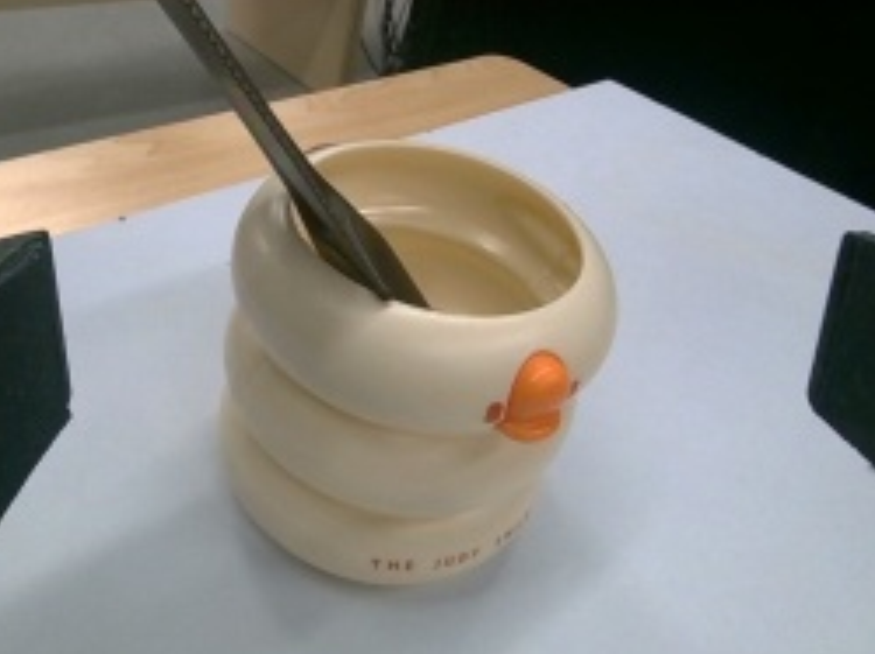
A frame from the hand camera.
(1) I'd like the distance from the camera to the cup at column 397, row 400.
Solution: 6.6 in
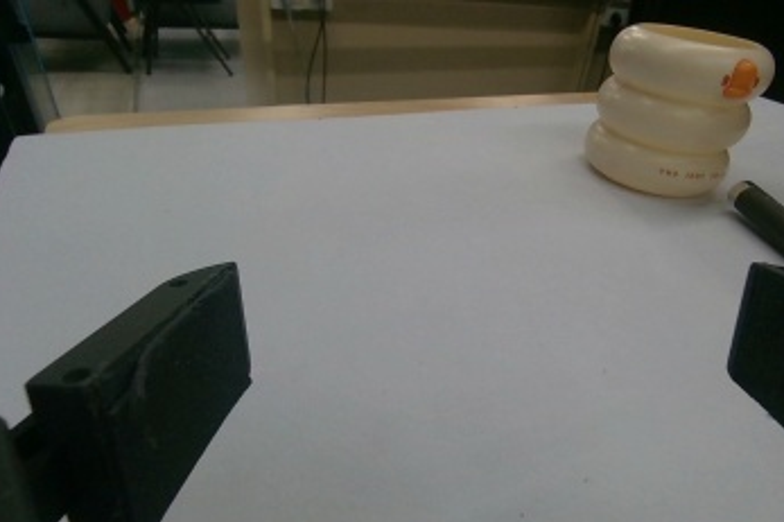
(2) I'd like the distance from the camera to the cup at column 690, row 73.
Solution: 11.6 in
